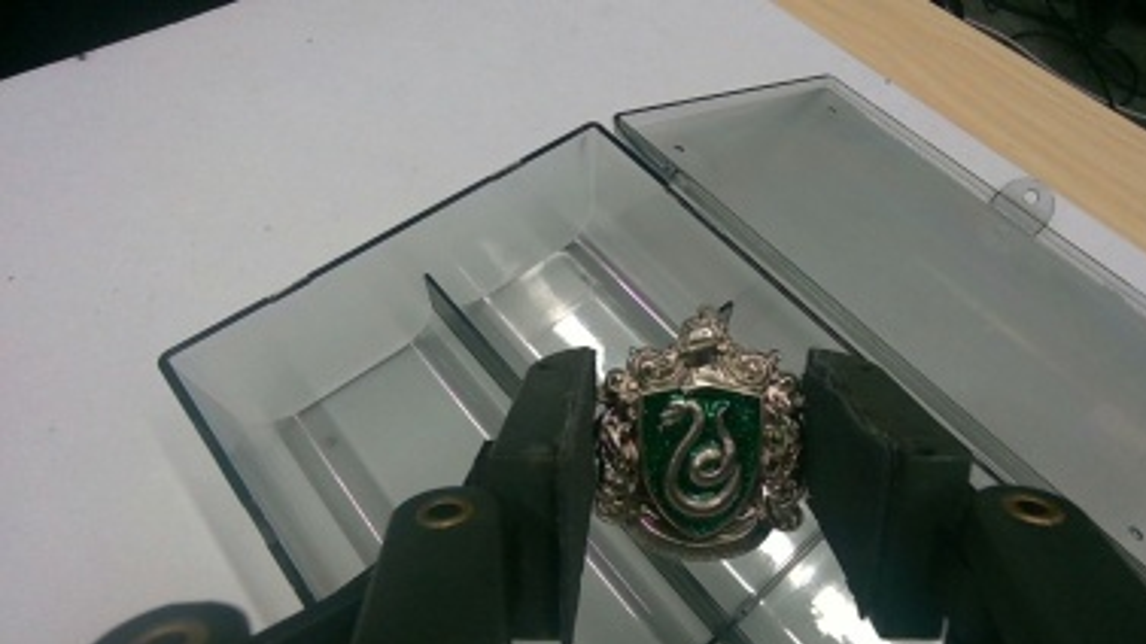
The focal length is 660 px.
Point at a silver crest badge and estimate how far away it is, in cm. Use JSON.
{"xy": [700, 417], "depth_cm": 8.5}
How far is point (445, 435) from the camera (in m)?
0.181
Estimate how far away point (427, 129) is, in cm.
24.0
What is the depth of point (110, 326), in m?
0.193
